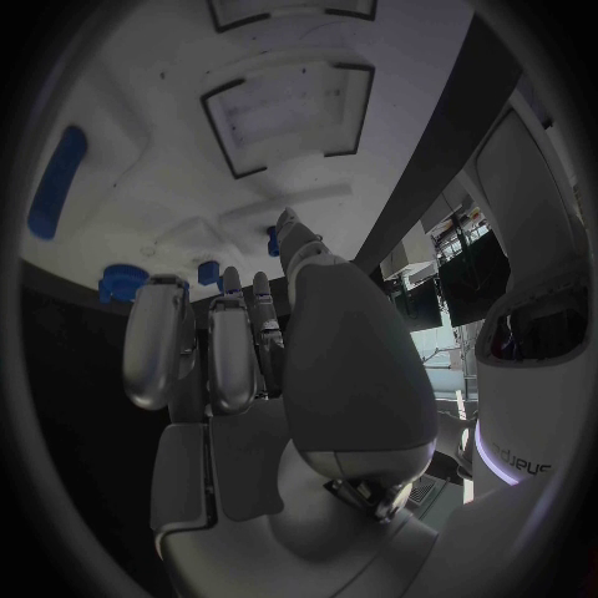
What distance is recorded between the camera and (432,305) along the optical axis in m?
1.223

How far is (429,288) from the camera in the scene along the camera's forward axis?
125.9 centimetres

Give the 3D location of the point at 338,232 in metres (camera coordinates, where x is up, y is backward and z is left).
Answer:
(0.061, -0.183, -0.049)

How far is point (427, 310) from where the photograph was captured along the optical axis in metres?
1.285

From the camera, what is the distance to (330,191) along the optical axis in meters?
0.123

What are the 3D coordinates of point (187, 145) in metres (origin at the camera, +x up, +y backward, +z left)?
(0.066, -0.065, 0.058)

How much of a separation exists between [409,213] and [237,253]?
0.734 feet

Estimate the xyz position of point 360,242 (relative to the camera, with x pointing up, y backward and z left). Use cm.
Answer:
(6.6, -22.8, -9.5)

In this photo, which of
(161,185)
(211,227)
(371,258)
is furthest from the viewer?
(371,258)

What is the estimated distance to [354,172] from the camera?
11.2cm

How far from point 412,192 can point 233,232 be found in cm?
19.3

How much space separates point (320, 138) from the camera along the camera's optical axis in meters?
0.068

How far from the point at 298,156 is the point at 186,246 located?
0.123m

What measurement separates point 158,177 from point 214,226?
0.196 feet

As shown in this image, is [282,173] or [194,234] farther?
[194,234]

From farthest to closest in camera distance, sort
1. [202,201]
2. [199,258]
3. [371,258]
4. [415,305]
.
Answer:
[415,305] > [371,258] > [199,258] > [202,201]

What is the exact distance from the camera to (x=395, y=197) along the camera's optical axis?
15.1cm

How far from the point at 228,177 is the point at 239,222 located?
1.50 inches

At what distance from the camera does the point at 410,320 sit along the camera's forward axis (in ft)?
4.951

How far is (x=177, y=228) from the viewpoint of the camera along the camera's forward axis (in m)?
0.114

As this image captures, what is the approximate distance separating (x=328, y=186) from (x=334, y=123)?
0.199 ft

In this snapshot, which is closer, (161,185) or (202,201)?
(161,185)

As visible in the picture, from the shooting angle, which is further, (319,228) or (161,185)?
(319,228)
